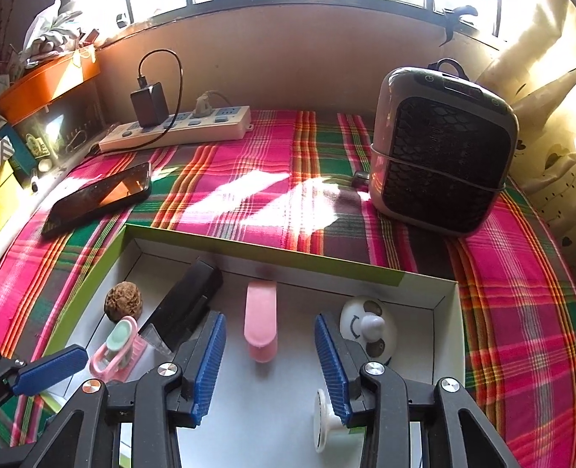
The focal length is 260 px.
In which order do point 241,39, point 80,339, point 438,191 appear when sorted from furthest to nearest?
point 241,39 → point 438,191 → point 80,339

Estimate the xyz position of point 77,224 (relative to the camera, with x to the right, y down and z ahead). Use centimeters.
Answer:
(-23.4, -1.6, 22.5)

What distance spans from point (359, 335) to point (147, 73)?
1.829 feet

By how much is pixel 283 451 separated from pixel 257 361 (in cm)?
5.5

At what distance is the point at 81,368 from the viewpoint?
0.109 meters

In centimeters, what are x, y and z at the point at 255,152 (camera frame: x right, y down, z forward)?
(-3.8, -10.0, 30.7)

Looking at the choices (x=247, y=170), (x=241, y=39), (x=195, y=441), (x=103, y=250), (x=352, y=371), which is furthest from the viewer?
(x=241, y=39)

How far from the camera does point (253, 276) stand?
0.178 m

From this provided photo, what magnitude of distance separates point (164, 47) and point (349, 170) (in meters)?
0.416

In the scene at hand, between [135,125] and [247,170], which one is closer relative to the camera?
[247,170]

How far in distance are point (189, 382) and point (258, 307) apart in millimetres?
74

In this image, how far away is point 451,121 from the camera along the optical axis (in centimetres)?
14.2

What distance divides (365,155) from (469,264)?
0.179 meters

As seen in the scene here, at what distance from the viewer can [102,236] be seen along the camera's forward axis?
21.3cm

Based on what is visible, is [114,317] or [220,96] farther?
[220,96]

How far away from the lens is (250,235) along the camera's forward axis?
8.26 inches

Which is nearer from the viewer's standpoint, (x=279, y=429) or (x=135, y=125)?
(x=279, y=429)

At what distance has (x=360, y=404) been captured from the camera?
64mm

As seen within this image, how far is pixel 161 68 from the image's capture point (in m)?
0.390

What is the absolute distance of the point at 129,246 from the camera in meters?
0.179

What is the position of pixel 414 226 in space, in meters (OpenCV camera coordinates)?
(0.111, -0.008, 0.211)

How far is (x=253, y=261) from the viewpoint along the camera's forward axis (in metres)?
0.166

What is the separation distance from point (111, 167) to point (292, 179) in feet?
0.893
